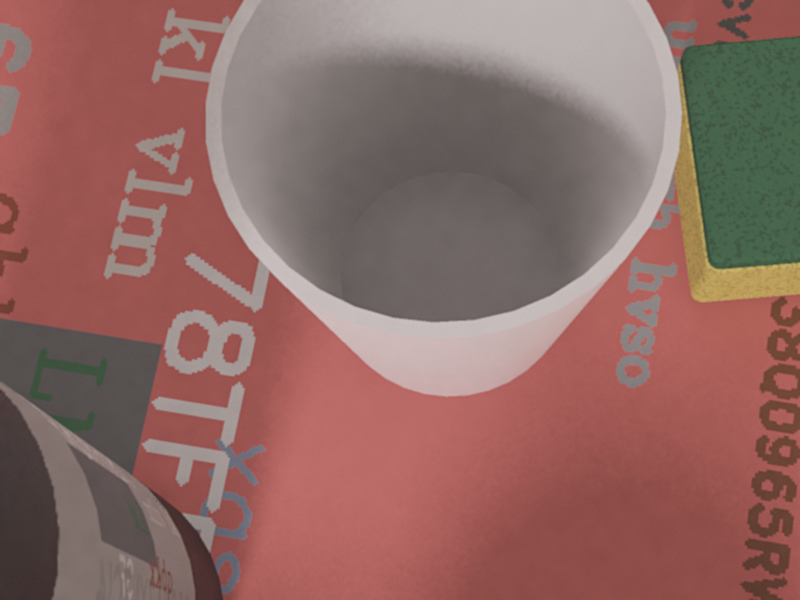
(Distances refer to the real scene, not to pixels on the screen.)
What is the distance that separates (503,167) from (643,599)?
11.6 centimetres

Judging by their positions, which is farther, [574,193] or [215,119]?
[574,193]

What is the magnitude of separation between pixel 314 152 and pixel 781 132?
0.115 m

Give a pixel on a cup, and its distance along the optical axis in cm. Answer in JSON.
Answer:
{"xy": [443, 167], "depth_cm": 38.4}

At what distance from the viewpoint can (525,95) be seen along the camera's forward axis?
340mm

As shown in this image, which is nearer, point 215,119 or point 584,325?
point 215,119

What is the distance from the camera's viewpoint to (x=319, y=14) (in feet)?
0.996

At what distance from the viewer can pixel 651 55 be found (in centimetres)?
27.9

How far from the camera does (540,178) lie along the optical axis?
36.7 cm

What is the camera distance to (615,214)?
31.0 cm

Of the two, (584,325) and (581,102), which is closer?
(581,102)

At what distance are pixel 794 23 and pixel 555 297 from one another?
0.572 feet

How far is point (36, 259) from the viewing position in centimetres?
38.9

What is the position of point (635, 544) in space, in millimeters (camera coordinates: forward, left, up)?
(360, -59, -61)

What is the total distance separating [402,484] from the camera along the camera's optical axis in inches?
14.47

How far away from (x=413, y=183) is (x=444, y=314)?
0.038 m

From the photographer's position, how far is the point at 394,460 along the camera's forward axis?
1.212 ft

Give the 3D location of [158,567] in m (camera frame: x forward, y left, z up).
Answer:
(0.287, 0.048, -0.053)
